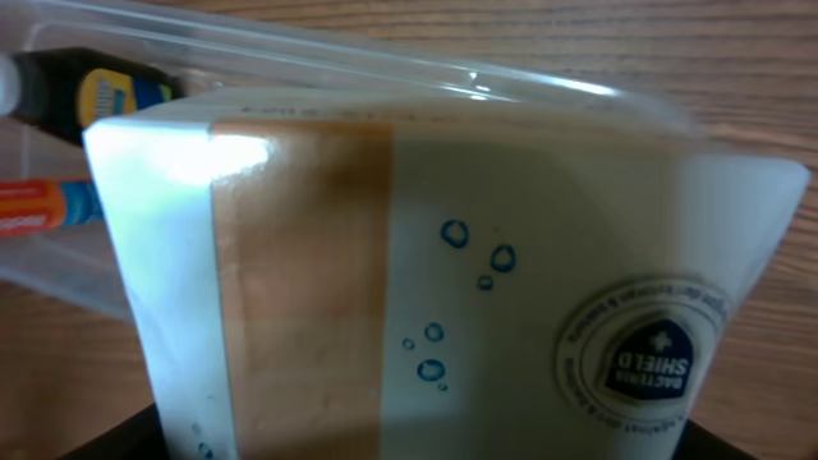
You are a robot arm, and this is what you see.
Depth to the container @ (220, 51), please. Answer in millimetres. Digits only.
266
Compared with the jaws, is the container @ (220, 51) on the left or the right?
left
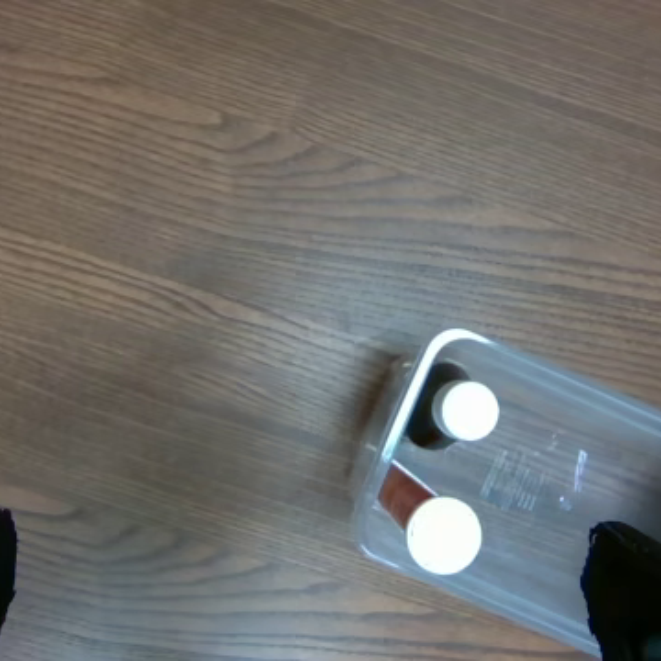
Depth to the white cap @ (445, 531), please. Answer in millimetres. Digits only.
264
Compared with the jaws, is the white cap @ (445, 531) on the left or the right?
right
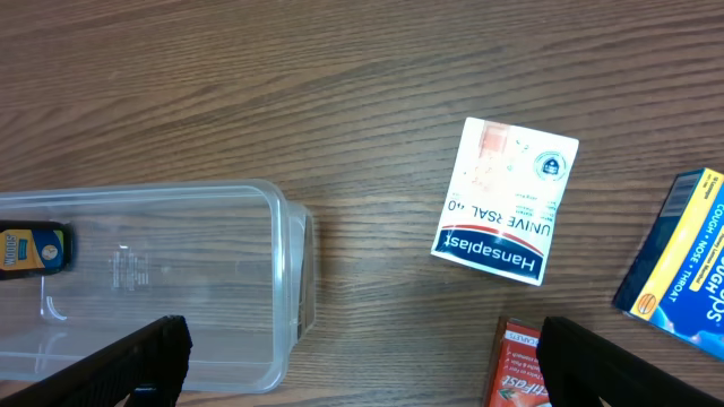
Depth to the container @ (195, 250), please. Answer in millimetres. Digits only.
349
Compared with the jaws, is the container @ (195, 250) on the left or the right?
left
